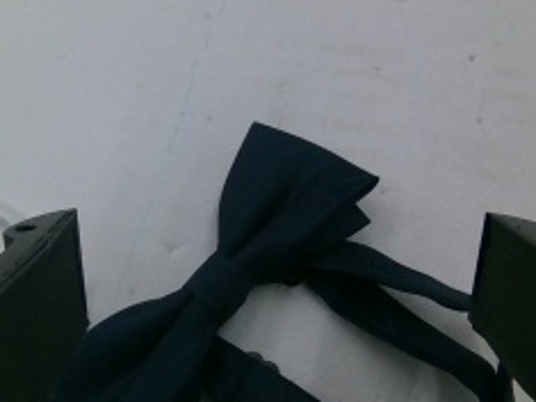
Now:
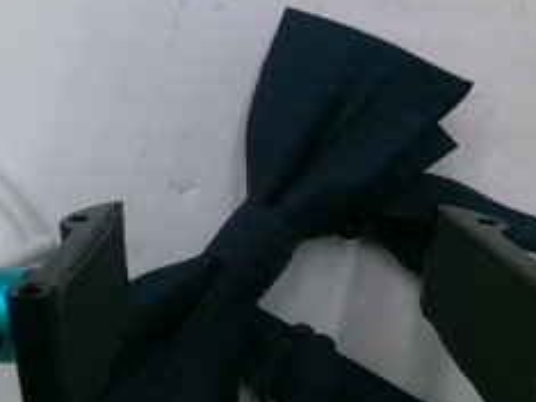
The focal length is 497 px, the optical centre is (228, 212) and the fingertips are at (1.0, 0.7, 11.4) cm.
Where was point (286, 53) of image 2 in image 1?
[250, 152]
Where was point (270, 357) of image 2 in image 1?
[227, 376]
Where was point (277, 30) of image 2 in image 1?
[245, 136]
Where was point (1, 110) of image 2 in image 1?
[42, 183]
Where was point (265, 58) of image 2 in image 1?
[236, 155]
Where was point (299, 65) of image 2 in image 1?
[259, 159]
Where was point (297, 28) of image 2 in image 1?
[260, 135]
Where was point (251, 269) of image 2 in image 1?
[215, 300]
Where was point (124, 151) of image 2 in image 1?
[130, 218]
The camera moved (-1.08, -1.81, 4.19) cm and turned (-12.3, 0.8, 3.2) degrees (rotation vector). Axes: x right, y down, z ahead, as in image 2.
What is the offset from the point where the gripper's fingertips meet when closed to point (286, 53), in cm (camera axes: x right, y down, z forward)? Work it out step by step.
Match in image 1: (250, 152)
Lens distortion: small
With the camera's turn undone = (250, 152) rotated by (12.3, -0.8, -3.2) degrees = (237, 38)
Parallax in x = 237 - 286 = -49 px
Pixels from centre = 237 - 228 = 9 px
Depth = (focal length × move right - pixels from centre × move ahead) / parallax = (497 × (-1.08) - 9 × 4.19) / (-49) = (-536.76 - 37.71) / (-49) = -574.47 / (-49) = 11.7 cm
Right of the camera = (x - centre x) × depth / focal length = (286 - 228) × 11.7 / 497 = 1.4 cm
Down from the camera = (y - centre y) × depth / focal length = (53 - 212) × 11.7 / 497 = -3.7 cm
Offset = (right, down, depth) - fingertips = (1.4, -3.7, 11.7) - (1.0, 0.7, 11.4) = (0.4, -4.4, 0.3) cm
Would the fingertips close on that exact spot? no
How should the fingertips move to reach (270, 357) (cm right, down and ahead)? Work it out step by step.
Match in image 1: (227, 376)
Lens distortion: small
With the camera's turn undone = (227, 376) rotated by (12.3, -0.8, -3.2) degrees = (226, 264)
Parallax in y = 264 - 357 = -93 px
Pixels from centre = 264 - 212 = 52 px
Depth = (focal length × move down - pixels from centre × move ahead) / parallax = (497 × (-1.81) - 52 × 4.19) / (-93) = (-899.57 - 217.88) / (-93) = -1117.45 / (-93) = 12.0 cm
Right of the camera = (x - centre x) × depth / focal length = (270 - 228) × 12.0 / 497 = 1.0 cm
Down from the camera = (y - centre y) × depth / focal length = (357 - 212) × 12.0 / 497 = 3.5 cm
Offset = (right, down, depth) - fingertips = (1.0, 3.5, 12.0) - (1.0, 0.7, 11.4) = (0.0, 2.8, 0.6) cm
Would the fingertips close on that exact spot? no
